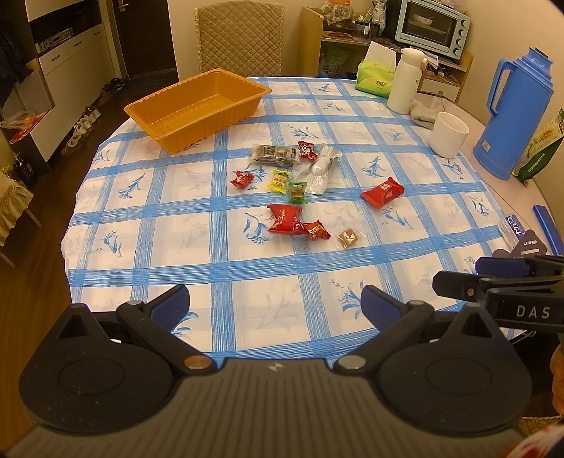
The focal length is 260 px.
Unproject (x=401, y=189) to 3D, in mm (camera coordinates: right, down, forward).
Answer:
(206, -55, 393)

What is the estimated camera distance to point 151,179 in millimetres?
434

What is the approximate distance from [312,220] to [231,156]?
199mm

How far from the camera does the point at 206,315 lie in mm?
298

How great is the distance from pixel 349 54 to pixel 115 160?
1.443 meters

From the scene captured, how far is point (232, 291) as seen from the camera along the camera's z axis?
319mm

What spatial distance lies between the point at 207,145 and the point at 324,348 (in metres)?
0.414

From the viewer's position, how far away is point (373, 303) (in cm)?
12.3

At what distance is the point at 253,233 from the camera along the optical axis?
371 millimetres

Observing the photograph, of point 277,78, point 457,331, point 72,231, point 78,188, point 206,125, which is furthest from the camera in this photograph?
point 78,188

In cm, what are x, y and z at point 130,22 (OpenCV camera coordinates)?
(-167.1, -232.8, 201.2)

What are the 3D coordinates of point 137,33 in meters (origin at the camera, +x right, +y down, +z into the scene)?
(-1.608, -2.213, 2.151)

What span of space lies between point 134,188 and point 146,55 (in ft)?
10.071

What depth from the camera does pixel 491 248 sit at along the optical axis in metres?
0.359

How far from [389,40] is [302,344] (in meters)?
1.419

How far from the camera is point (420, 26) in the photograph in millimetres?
907

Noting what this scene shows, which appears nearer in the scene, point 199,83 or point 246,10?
point 199,83

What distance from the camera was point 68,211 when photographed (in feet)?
4.404

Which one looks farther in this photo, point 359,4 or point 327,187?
point 359,4

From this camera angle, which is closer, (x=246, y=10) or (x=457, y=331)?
(x=457, y=331)

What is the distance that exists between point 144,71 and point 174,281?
334.0 centimetres

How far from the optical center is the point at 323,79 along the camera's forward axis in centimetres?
71.2

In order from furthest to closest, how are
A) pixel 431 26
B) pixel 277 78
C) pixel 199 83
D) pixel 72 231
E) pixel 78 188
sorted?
pixel 78 188 > pixel 431 26 > pixel 277 78 > pixel 199 83 > pixel 72 231
